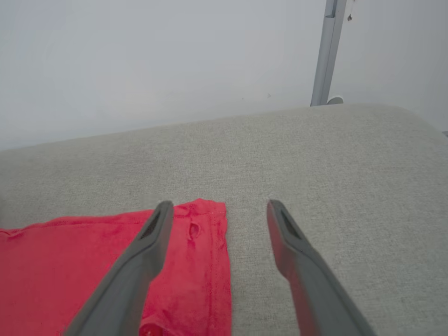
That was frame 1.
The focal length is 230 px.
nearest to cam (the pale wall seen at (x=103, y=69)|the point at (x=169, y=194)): the point at (x=169, y=194)
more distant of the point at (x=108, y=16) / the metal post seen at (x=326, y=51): the metal post seen at (x=326, y=51)
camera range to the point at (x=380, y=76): 577 mm
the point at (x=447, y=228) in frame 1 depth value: 214 mm
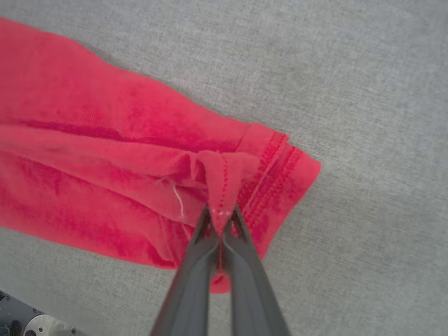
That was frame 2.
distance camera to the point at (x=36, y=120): 143 mm
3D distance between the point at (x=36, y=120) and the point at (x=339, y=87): 190 mm
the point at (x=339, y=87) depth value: 133 mm
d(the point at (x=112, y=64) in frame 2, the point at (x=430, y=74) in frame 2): 187 mm
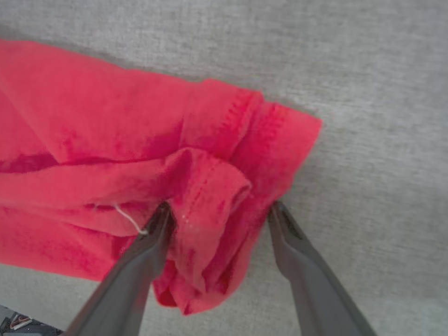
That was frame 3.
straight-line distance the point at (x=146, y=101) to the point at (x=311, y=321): 89 mm
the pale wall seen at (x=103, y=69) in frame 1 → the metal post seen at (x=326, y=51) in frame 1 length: 489 mm
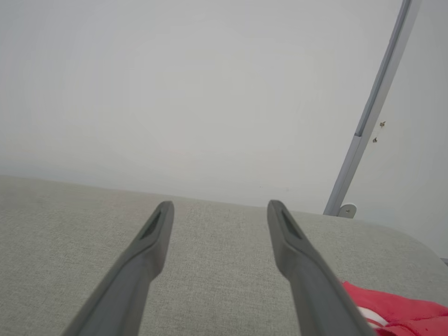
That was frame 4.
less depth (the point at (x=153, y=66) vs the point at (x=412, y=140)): the point at (x=153, y=66)
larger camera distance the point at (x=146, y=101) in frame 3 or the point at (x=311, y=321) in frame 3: the point at (x=146, y=101) in frame 3
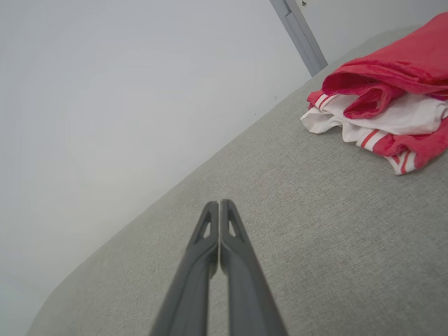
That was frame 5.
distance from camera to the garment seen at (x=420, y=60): 195 mm
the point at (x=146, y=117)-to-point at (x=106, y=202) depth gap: 93 mm
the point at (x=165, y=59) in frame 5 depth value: 540 mm
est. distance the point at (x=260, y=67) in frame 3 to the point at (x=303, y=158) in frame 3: 38 mm
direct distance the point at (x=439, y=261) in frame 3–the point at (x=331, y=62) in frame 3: 88 mm
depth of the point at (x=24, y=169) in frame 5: 606 mm
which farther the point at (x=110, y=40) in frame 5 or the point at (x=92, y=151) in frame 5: the point at (x=92, y=151) in frame 5
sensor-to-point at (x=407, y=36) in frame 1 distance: 515 mm
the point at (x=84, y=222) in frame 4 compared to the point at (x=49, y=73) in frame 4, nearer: the point at (x=84, y=222) in frame 4
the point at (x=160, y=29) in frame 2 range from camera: 136 mm
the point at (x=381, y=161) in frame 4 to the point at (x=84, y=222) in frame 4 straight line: 624 mm
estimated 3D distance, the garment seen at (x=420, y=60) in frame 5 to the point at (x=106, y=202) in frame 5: 751 mm
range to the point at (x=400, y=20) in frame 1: 489 mm
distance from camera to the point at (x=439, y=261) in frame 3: 90 mm
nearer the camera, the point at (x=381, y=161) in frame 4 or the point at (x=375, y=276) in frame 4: the point at (x=375, y=276) in frame 4
